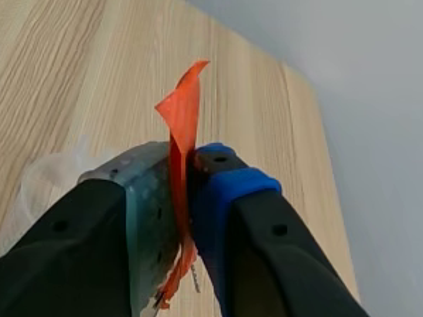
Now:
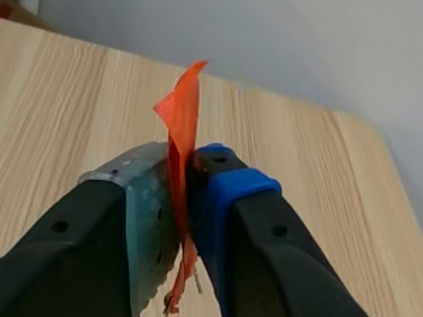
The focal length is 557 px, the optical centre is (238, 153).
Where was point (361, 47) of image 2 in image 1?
[317, 18]
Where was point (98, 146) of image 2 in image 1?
[107, 30]
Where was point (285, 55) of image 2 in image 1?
[254, 10]
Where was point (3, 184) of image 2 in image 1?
[37, 33]
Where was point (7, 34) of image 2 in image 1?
out of view
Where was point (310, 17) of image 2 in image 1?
out of view
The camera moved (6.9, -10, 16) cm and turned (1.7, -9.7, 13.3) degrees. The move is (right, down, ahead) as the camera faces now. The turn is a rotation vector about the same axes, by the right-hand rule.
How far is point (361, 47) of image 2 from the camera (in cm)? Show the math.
Match in image 1: (317, 18)
Lens distortion: small
Corrected for the turn = (317, 18) rotated by (-1.7, 9.7, -13.3) degrees = (382, 5)
Disparity in y = 5 − 47 = -42 px
Pixels from centre = 5 − 153 = -148 px
Depth = (focal length × move down − pixels from centre × move ahead) ÷ disparity = (557 × (-10) − (-148) × 16) ÷ (-42) = (-5570 − (-2368)) ÷ (-42) = -3202 ÷ (-42) = 76.2 cm
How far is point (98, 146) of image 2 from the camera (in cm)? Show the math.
Match in image 1: (107, 30)
Lens distortion: small
Corrected for the turn = (107, 30) rotated by (-1.7, 9.7, -13.3) degrees = (181, 72)
Disparity in x = 181 − 98 = 83 px
Pixels from centre = 181 − 238 = -57 px
Depth = (focal length × move right − pixels from centre × move ahead) ÷ disparity = (557 × 6.9 − (-57) × 16) ÷ 83 = (3843.3 − (-912)) ÷ 83 = 4755.3 ÷ 83 = 57.3 cm
